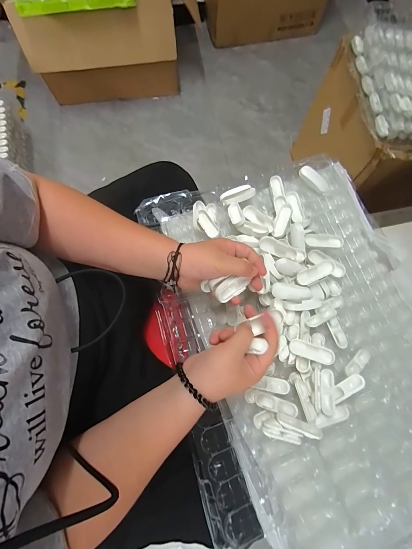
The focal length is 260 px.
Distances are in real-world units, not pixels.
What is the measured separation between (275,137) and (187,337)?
1.234 m

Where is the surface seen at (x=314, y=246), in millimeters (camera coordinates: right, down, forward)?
(191, -50, 452)

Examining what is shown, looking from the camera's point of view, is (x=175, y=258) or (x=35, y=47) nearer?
(x=175, y=258)

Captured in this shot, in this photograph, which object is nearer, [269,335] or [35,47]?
[269,335]

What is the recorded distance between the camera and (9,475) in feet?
0.657

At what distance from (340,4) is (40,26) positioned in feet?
5.210

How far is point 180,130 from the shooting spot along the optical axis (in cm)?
136.5

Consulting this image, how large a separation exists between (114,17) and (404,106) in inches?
43.43

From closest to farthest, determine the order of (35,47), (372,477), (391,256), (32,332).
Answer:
(32,332), (372,477), (391,256), (35,47)

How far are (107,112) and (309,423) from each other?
1579 millimetres

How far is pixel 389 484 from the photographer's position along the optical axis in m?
0.353

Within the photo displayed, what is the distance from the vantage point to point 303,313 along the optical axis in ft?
1.385

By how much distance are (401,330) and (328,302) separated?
131 mm

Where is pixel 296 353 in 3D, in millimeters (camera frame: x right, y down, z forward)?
(140, 122, 399)

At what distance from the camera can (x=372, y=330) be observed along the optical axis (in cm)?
43.9

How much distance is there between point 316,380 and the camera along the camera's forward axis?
38.8 centimetres

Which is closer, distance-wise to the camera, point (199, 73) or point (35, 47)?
point (35, 47)

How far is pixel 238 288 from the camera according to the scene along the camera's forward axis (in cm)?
36.1

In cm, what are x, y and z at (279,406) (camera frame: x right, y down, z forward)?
(10.6, 19.2, 37.4)

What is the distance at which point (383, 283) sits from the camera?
469 millimetres

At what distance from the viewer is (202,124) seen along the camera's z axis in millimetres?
1366

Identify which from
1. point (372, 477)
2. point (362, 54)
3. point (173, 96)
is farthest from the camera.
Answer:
point (173, 96)

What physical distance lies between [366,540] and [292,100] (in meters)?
1.559
